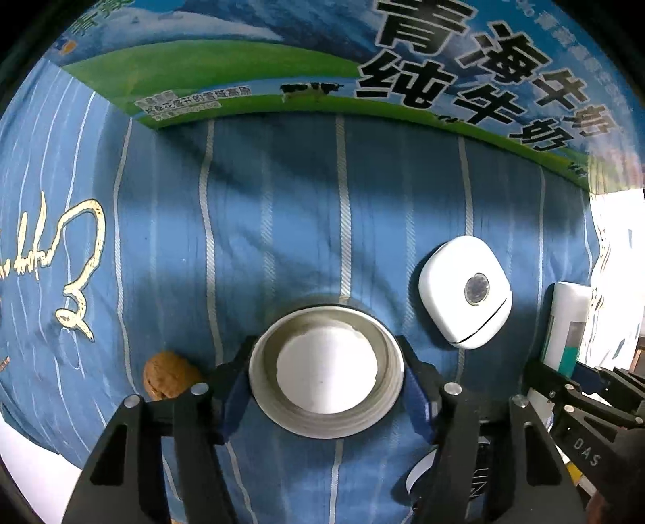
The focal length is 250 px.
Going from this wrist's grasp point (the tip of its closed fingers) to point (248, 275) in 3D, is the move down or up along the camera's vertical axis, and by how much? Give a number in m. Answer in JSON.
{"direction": "up", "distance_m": 0.033}

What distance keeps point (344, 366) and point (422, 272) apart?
0.189 feet

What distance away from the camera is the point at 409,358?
0.098 m

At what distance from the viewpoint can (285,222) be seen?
0.383 feet

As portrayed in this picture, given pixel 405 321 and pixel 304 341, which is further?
pixel 405 321

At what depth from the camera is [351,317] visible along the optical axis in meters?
0.105

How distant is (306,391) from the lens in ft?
0.329

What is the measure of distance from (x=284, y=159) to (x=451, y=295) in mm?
106

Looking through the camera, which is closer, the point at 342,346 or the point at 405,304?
the point at 342,346

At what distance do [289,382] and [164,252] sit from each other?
9.3 cm

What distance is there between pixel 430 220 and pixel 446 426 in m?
0.098

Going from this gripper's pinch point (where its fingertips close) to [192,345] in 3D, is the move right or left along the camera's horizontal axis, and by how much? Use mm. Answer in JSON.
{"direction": "left", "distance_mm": 72}

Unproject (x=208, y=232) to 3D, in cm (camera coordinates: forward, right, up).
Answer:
(11.4, -5.9, 2.0)

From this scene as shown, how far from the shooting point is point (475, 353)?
4.99 inches

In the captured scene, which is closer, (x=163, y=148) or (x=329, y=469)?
(x=163, y=148)

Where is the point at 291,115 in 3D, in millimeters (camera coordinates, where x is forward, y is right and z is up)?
(112, -18, 84)

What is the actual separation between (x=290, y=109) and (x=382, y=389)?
0.144 metres

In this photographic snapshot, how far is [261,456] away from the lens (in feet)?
0.426

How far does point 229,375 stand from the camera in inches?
3.32

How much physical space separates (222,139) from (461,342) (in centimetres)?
16.4

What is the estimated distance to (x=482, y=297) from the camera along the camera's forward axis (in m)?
0.106

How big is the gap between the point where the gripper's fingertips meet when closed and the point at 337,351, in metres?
0.029

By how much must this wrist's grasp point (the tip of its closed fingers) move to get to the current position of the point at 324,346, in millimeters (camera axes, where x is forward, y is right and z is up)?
(-29, 0, 4)

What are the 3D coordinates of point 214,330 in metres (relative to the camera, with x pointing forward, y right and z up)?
(0.119, -0.058, -0.030)

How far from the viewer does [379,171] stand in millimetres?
116
